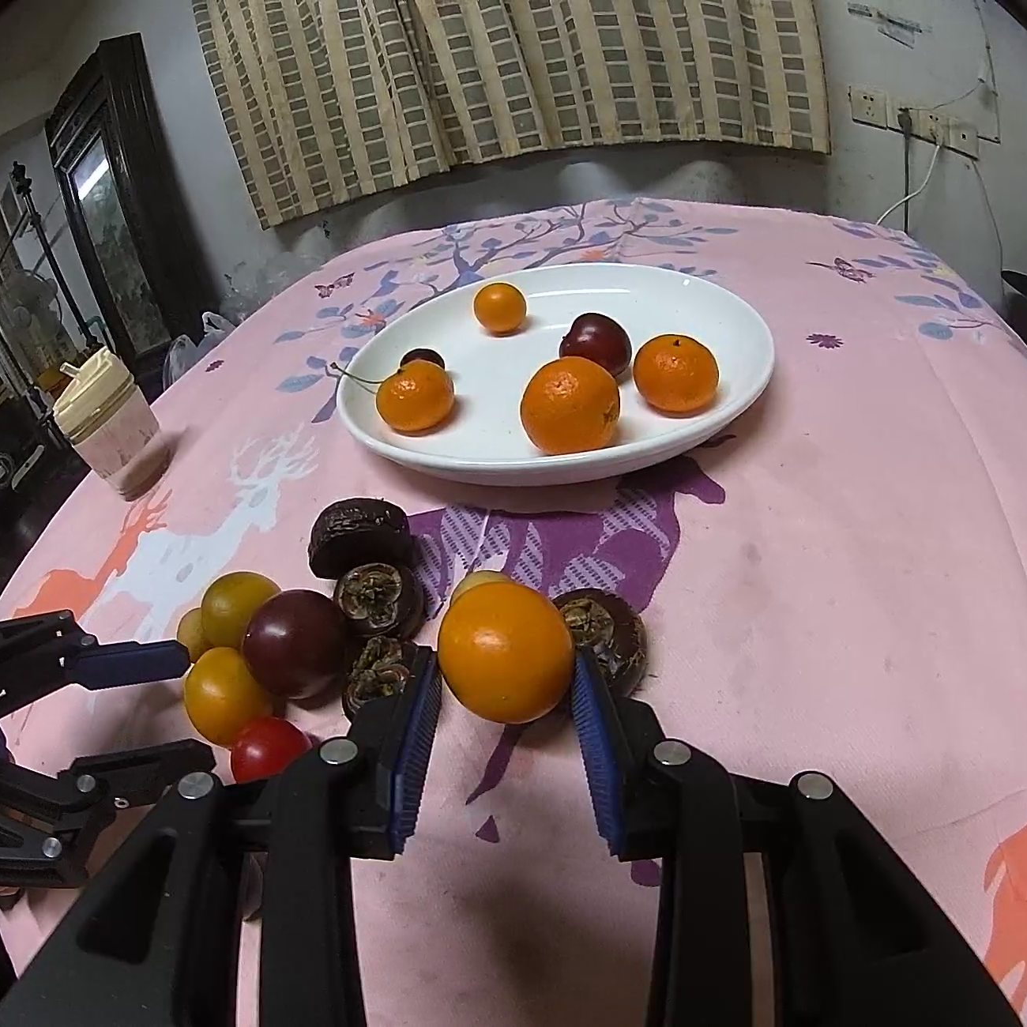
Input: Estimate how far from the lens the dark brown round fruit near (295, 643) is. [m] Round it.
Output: From where the picture was taken, the dark brown round fruit near (295, 643) is about 0.15 m away.
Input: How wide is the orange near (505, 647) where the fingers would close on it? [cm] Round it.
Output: Side to side, the width of the orange near (505, 647) is about 3 cm.
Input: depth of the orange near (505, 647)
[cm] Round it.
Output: The range from the camera to the orange near (505, 647) is 11 cm.
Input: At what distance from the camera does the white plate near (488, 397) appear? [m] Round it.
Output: The distance from the camera to the white plate near (488, 397) is 0.28 m.
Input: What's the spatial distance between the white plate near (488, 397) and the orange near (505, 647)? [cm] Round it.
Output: Straight-line distance, the white plate near (488, 397) to the orange near (505, 647): 20 cm.
